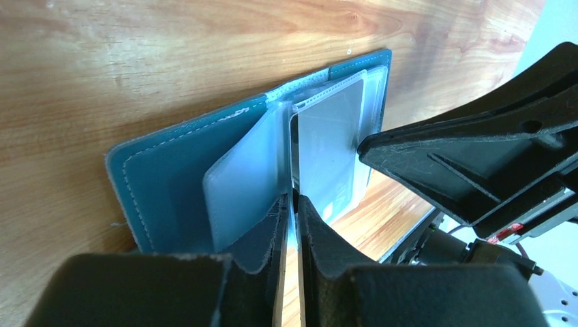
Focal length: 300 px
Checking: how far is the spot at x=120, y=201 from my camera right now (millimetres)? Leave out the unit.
90
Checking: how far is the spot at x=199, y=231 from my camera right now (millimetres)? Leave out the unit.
118
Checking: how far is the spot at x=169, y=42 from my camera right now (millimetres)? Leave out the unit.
85
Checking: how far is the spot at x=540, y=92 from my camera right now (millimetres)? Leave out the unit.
147
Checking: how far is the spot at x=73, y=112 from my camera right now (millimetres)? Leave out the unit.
75
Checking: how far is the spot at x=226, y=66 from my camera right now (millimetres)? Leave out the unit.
102
